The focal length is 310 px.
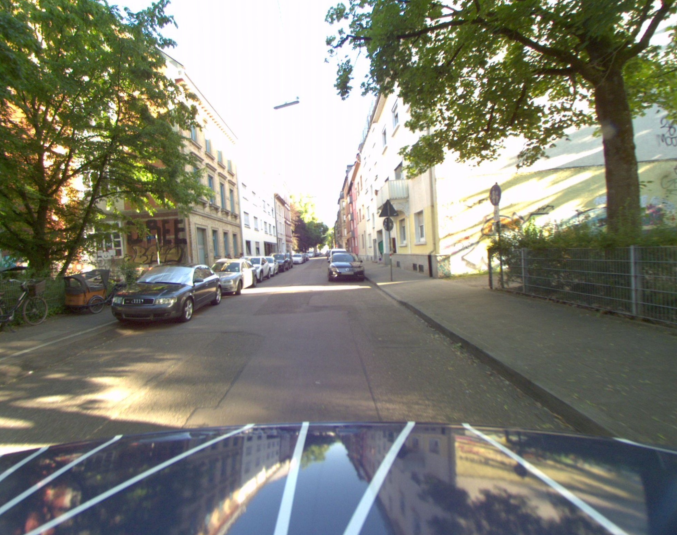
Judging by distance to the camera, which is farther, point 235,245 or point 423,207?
point 235,245

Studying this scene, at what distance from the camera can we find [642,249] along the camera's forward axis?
5.22 meters

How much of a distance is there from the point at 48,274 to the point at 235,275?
263 inches

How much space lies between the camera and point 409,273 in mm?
17175

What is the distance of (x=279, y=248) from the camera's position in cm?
4737

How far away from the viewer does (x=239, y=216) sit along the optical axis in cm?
2660

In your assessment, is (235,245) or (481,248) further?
(235,245)

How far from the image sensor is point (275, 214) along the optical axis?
152 ft

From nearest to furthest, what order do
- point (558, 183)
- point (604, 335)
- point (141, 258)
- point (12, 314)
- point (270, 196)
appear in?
point (604, 335) < point (12, 314) < point (558, 183) < point (141, 258) < point (270, 196)

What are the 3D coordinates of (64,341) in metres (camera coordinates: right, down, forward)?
(-5.95, 1.60, 6.16)

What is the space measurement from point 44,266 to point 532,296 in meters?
15.2

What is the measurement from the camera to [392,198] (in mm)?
16795

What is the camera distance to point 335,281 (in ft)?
49.6

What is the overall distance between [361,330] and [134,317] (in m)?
5.06

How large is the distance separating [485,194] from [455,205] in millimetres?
1227

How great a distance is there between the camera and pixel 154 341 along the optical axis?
6371 millimetres

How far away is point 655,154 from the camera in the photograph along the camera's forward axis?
13025 mm

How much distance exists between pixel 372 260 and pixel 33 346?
28074 mm

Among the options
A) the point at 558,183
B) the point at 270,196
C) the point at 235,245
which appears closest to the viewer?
the point at 558,183

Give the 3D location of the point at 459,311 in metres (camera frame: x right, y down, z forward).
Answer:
(2.81, 1.04, 7.78)

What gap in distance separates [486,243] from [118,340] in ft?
41.7

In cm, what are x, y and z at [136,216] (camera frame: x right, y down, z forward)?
(-1117, -278, 1604)
